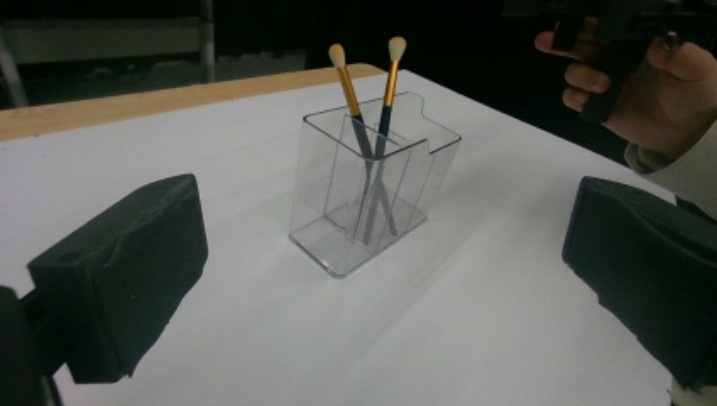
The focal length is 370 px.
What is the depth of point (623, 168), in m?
0.561
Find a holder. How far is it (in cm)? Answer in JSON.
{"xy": [364, 195], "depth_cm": 22.3}
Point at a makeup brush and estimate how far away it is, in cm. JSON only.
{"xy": [396, 44], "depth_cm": 28.0}
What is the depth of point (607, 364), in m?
0.254
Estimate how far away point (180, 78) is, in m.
2.133
